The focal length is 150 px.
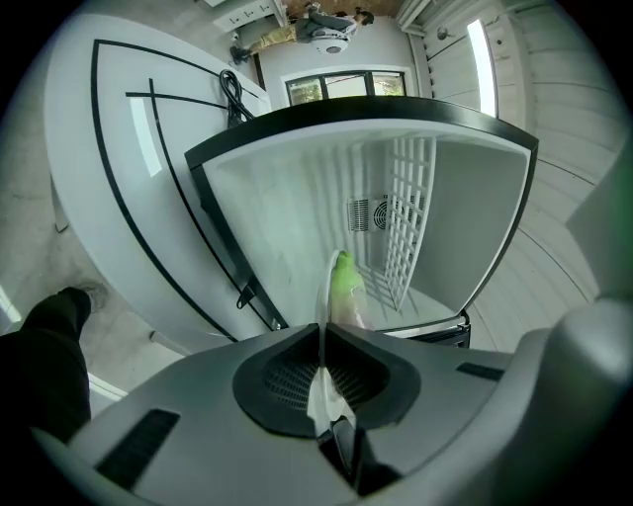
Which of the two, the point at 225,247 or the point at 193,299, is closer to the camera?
the point at 193,299

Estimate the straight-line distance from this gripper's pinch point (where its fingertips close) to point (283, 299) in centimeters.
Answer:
19.5

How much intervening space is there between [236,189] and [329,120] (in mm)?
130

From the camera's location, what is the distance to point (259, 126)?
104mm

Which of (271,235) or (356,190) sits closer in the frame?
(271,235)

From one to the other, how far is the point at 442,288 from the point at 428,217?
190mm

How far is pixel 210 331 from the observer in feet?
0.548

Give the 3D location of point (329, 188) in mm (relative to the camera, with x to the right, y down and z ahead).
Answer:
(27, -149, 332)

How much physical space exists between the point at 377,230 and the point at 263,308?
0.343 metres

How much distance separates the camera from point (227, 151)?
115 mm

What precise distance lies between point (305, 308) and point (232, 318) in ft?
0.650

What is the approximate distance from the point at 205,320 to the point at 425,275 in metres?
0.516

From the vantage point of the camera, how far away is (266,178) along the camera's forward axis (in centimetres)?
24.6

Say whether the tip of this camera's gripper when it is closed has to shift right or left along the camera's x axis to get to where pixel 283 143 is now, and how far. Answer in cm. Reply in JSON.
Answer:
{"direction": "left", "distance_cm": 4.0}

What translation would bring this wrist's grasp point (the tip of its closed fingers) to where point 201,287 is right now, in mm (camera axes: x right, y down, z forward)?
(-162, -7, 55)

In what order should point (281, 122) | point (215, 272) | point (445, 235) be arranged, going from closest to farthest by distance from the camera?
point (281, 122)
point (215, 272)
point (445, 235)

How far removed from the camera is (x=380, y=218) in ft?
1.167

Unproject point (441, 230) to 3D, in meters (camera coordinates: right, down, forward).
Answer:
(0.306, -0.053, 0.308)

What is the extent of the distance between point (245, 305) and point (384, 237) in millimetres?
375

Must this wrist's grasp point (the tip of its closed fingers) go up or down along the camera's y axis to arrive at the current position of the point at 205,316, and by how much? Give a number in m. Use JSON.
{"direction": "down", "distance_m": 0.034}

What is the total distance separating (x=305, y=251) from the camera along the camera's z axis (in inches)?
17.42

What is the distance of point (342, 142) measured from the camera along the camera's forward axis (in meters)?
0.267

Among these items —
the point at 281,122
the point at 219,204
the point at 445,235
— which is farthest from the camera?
the point at 445,235

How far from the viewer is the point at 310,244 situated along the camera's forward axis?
430 mm

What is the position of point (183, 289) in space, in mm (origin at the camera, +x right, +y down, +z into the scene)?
(-160, 44, 139)

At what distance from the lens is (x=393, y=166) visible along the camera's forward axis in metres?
0.253

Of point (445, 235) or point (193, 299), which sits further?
point (445, 235)
